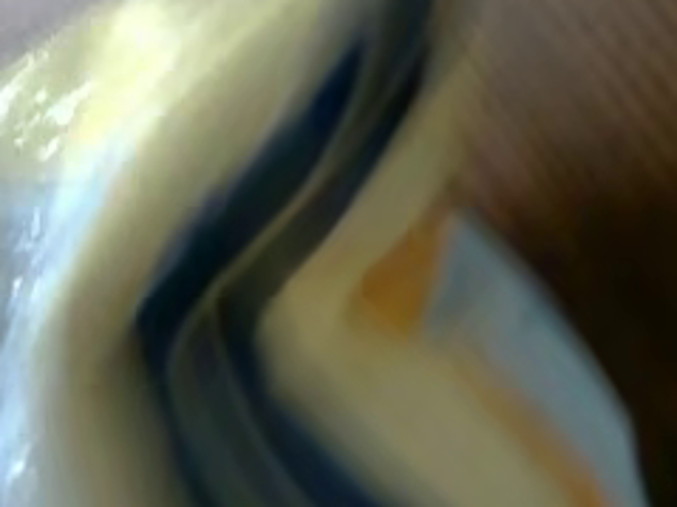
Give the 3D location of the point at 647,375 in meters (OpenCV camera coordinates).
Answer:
(0.032, 0.013, 0.094)

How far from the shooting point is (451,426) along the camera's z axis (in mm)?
84

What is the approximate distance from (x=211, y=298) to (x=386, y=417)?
19 millimetres

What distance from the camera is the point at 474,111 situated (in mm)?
99

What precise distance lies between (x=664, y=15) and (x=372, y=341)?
0.040 meters

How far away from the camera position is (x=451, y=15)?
0.096 m

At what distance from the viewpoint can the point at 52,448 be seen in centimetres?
7.2

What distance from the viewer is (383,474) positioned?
8.0cm

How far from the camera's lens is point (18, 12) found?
16.6cm

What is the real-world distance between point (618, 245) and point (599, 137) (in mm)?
11

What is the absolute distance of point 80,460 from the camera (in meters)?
0.072

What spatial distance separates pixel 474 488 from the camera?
83 mm

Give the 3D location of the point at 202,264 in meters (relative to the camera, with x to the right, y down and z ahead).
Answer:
(-0.011, 0.001, 0.077)

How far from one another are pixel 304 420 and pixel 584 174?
3.8 cm

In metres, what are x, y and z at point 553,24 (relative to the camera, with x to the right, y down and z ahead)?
(0.021, -0.023, 0.088)

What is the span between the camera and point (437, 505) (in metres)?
0.081
